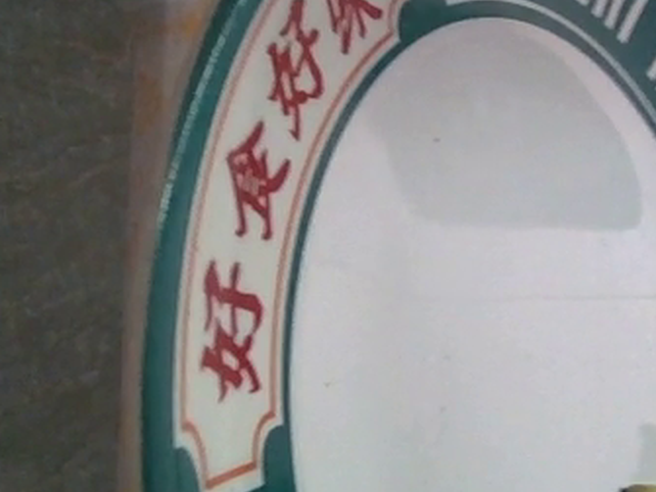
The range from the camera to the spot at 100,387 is 0.597 m.
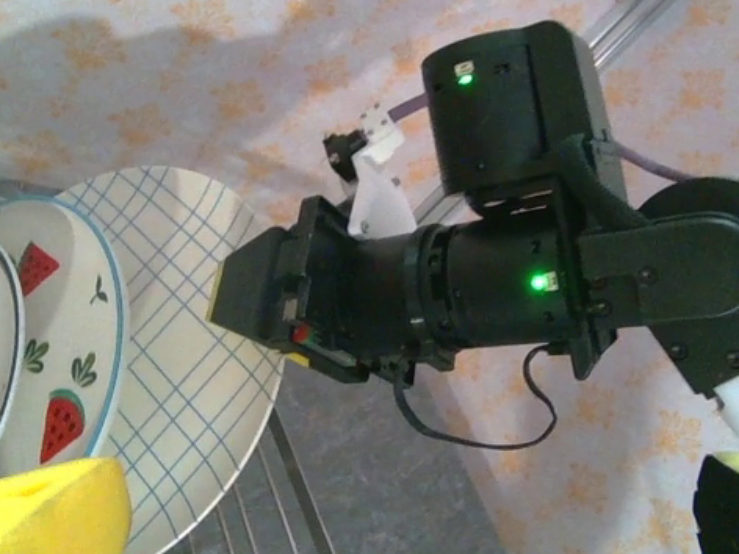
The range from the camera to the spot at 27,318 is 0.356 m.
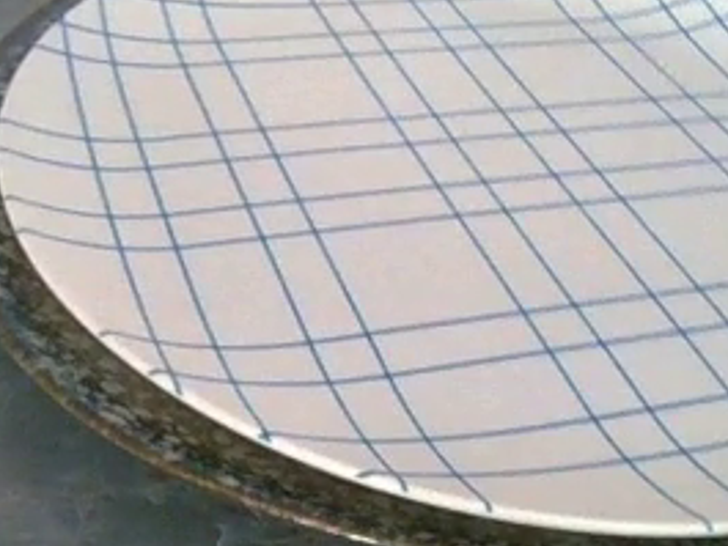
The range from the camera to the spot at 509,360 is 0.223 m.
